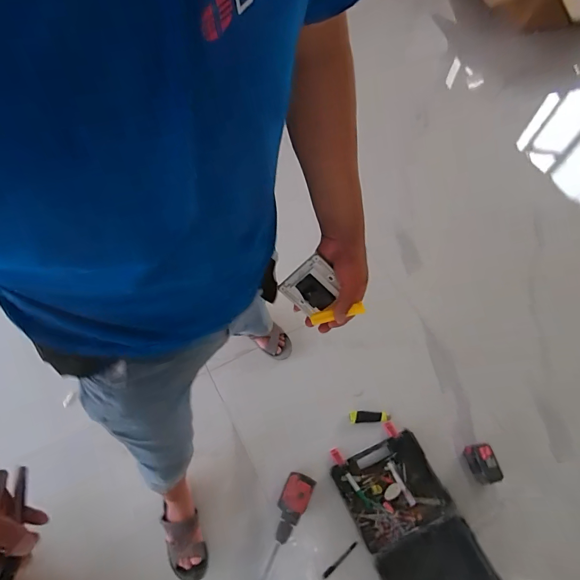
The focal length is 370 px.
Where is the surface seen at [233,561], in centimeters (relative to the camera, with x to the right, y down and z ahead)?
(-16.2, 77.8, 98.3)

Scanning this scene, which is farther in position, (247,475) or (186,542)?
(247,475)

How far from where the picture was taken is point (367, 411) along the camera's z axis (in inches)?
48.54

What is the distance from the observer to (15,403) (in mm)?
1051

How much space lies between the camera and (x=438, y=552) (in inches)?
40.54

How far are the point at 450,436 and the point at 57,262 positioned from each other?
127.1cm

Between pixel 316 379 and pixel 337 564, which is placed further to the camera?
pixel 316 379

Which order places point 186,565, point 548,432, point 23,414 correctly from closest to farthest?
point 186,565 < point 23,414 < point 548,432

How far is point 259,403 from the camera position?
48.56 inches

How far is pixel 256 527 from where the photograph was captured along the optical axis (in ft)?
3.414

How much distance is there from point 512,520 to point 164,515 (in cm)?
101.7

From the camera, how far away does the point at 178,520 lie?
3.257 feet

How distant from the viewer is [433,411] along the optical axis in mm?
1234

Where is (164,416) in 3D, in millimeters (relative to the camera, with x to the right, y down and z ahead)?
(-213, 217, 599)

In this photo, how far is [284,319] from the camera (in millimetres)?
1355

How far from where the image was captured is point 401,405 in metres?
1.245

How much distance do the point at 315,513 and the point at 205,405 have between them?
1.569 ft

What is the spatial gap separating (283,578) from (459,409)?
2.480 ft

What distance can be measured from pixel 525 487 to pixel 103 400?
4.121 ft

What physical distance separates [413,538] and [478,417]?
58.2 cm

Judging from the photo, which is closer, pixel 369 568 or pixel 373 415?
pixel 369 568

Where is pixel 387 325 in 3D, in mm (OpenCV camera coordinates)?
(361, 139, 1399)

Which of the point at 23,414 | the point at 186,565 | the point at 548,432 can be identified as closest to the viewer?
the point at 186,565
